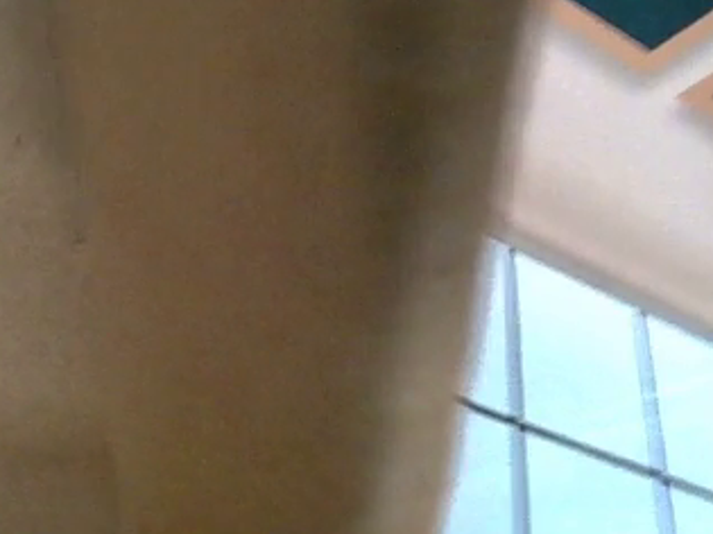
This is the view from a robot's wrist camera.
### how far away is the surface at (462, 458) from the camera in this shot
Approx. 403 millimeters.

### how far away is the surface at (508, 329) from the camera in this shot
Approx. 457 millimeters.

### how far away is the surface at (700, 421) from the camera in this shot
Approx. 526 millimeters.

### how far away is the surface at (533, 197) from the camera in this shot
Approx. 492 millimeters.

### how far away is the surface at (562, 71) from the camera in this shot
Approx. 421 millimeters.

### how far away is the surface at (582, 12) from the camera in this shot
Approx. 394 millimeters.

